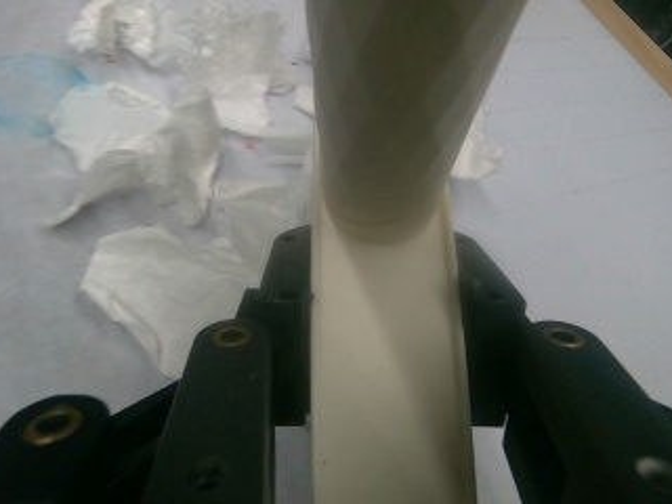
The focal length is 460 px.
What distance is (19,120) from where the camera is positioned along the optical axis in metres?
0.17

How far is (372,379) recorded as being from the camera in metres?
0.08

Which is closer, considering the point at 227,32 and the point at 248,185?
the point at 248,185

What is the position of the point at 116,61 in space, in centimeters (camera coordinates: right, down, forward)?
(-9.6, -8.3, 19.8)

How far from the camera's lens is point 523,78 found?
0.930 feet

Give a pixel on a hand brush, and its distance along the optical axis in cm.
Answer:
[391,347], 8.2 cm

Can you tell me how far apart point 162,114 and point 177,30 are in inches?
2.23

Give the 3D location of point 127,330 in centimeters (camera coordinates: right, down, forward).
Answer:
(-6.6, 2.5, 14.3)

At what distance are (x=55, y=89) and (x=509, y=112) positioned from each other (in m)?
0.23

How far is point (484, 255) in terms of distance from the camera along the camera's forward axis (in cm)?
9.5

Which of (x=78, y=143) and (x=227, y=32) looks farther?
(x=227, y=32)

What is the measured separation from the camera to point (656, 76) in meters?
0.38

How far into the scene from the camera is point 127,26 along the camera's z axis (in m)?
0.21

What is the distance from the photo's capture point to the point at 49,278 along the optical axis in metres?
0.14

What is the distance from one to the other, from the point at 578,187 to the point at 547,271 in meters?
0.07

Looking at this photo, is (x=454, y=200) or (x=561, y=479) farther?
(x=454, y=200)

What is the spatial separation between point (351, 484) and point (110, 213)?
0.13 metres

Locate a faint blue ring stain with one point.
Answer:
(15, 89)

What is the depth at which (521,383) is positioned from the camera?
2.81 inches
